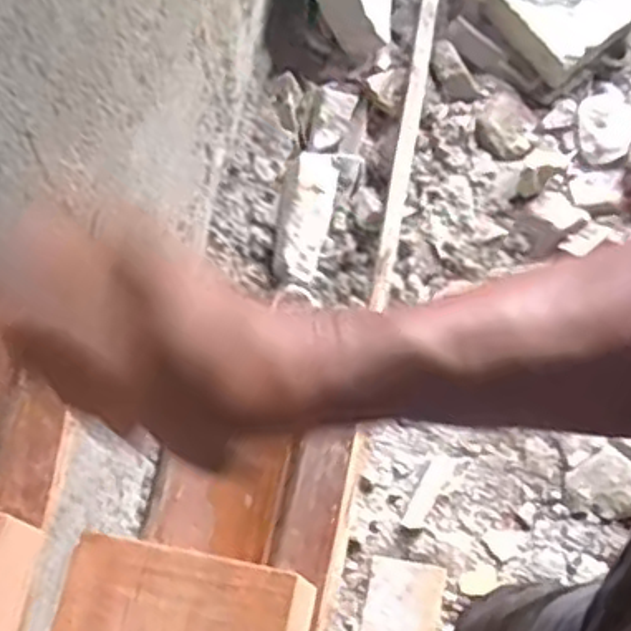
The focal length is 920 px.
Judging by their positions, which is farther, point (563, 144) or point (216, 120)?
point (563, 144)

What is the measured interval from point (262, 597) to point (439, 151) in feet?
3.876

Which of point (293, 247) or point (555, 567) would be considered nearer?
point (555, 567)

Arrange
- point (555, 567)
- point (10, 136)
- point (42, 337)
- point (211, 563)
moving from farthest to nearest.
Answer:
point (555, 567) → point (10, 136) → point (211, 563) → point (42, 337)

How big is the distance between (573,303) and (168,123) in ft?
2.664

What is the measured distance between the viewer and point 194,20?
1.094 meters

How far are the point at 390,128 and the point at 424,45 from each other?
0.550 ft

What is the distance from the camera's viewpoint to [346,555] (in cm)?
126.2

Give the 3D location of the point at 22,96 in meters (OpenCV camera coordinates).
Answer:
(-0.211, -0.157, 0.664)

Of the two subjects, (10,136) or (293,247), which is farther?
(293,247)

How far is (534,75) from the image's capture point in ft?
5.096

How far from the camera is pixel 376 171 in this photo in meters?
1.475

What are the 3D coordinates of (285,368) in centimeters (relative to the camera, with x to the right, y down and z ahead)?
(-0.9, 1.7, 28.9)

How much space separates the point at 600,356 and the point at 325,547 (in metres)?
0.191

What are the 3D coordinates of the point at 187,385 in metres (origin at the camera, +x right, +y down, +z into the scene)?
(-0.038, 0.021, 0.275)

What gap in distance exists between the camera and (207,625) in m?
0.400

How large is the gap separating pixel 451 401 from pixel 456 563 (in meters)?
1.014

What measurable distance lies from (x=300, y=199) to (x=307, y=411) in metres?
1.189

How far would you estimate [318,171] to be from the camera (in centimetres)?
147.6

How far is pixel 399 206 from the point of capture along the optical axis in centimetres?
146.0

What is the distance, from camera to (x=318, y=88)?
1.510 meters

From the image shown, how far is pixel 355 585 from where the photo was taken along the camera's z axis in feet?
4.101

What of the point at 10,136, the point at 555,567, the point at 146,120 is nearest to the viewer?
the point at 10,136
